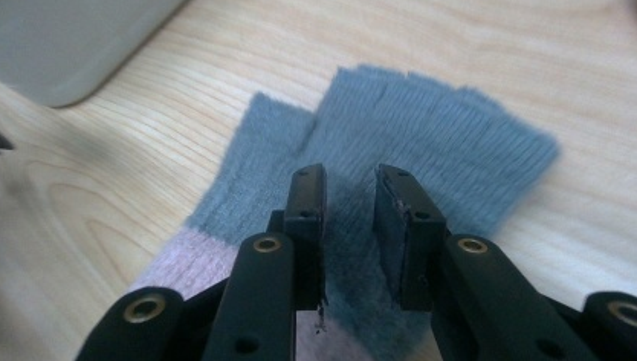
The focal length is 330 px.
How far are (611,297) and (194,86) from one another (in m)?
0.197

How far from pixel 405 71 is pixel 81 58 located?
181 mm

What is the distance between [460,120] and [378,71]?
0.221 feet

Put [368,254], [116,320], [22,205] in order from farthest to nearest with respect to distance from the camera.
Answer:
[22,205] → [368,254] → [116,320]

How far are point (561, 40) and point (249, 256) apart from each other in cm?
18.1

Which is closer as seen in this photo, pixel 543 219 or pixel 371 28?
pixel 543 219

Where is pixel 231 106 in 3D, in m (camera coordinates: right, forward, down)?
(-0.047, 0.180, -0.040)

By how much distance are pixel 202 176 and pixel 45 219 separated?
0.088 m

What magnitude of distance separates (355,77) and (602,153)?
0.351 feet

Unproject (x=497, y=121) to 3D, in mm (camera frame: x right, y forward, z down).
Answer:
(57, 106, -19)

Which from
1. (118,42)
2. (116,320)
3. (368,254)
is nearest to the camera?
(116,320)

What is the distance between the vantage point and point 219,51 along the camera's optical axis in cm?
20.1

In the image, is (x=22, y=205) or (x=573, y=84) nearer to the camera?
(x=573, y=84)

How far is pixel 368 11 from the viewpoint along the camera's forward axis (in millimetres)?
192

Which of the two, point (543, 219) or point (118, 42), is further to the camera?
point (118, 42)

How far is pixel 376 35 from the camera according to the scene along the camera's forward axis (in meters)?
0.183

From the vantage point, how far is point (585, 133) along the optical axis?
5.41 inches

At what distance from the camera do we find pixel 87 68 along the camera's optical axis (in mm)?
193

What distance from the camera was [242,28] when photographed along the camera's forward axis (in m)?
0.206

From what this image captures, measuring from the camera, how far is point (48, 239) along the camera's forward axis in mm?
165

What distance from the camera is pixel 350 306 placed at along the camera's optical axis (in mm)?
97

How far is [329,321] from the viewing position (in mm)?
98

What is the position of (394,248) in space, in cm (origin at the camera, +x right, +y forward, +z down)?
(1.9, 8.1, 1.7)
